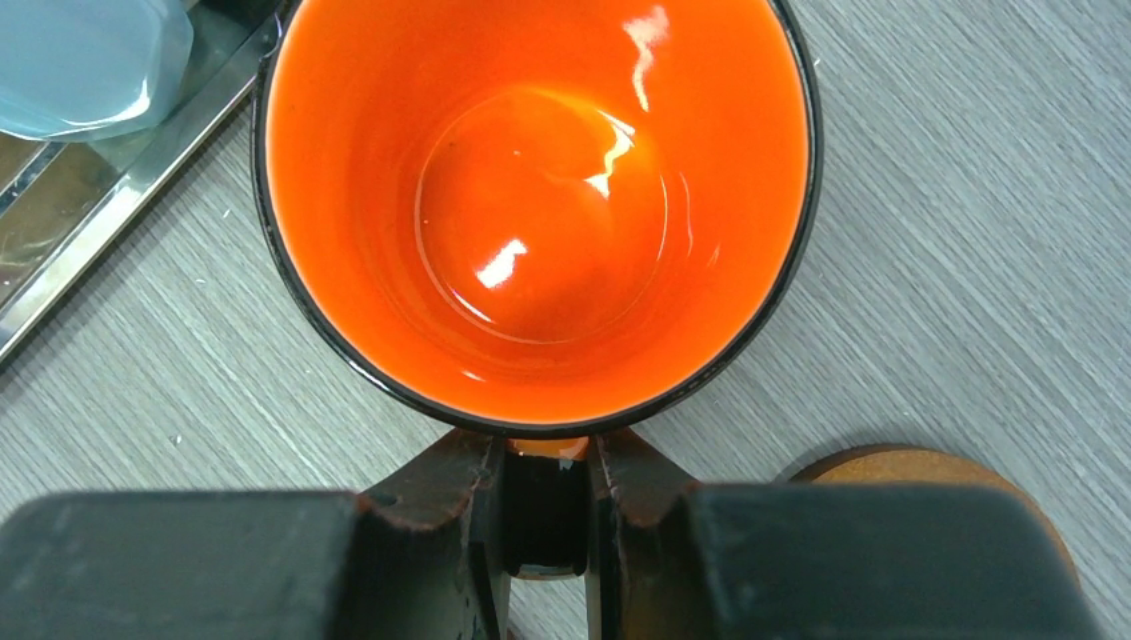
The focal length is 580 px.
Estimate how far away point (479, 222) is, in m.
0.150
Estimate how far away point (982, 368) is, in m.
0.197
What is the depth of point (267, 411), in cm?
19.4
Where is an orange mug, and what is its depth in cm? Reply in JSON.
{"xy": [539, 160], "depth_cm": 14.8}
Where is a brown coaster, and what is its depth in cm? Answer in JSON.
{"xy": [884, 463], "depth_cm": 18.4}
